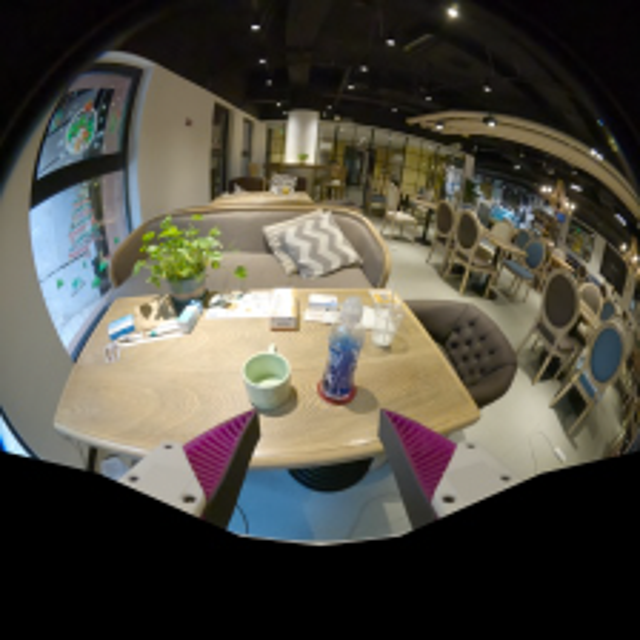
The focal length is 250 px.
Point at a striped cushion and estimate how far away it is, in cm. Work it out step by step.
Pixel: (310, 244)
Edge pixels: (292, 257), (343, 238)
Size in the image = √((343 − 292)² + (257 − 238)²) = 54 px
Actual size ≈ 34.8 cm
Depth = focal length × actual size ÷ size in the image = 250 × 34.8 ÷ 54 = 161.1 cm
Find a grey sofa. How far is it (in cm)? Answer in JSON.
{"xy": [252, 235], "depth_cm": 165.8}
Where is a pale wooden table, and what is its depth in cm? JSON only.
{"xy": [172, 387], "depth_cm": 50.3}
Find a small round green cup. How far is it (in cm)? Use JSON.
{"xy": [267, 375], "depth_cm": 55.7}
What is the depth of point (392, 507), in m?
0.840
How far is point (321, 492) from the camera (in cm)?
90.3
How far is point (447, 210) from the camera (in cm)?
269.1
